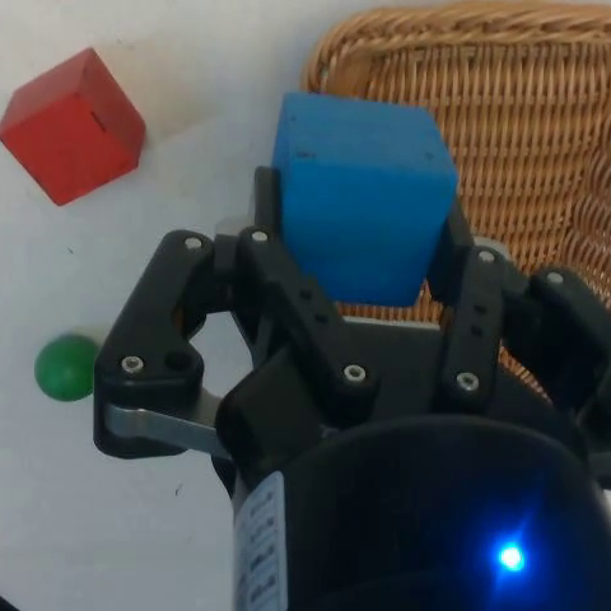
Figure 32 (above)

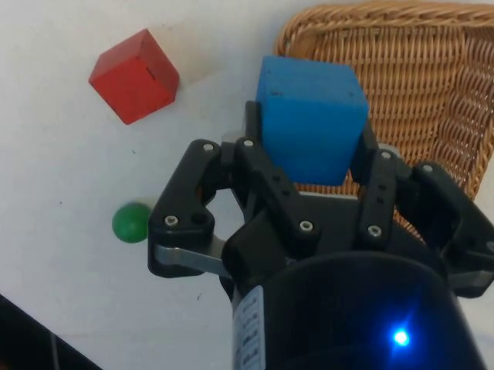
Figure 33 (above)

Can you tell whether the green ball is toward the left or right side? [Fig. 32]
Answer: left
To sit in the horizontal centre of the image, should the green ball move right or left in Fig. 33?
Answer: right
